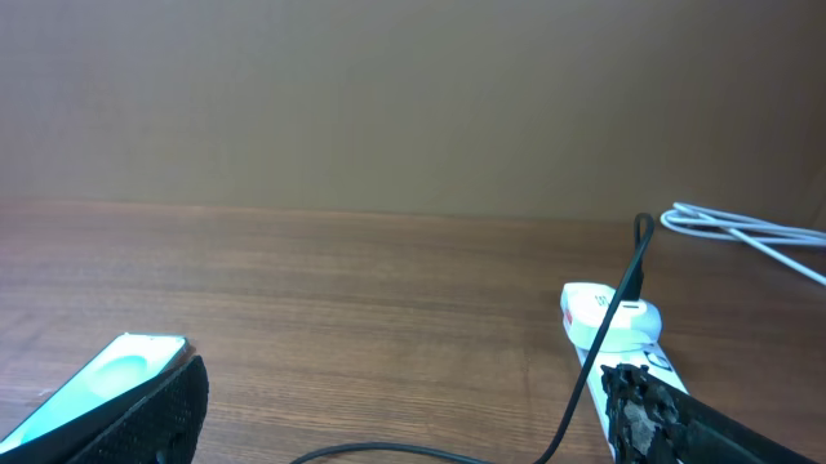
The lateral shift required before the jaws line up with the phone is 22.7 centimeters left.
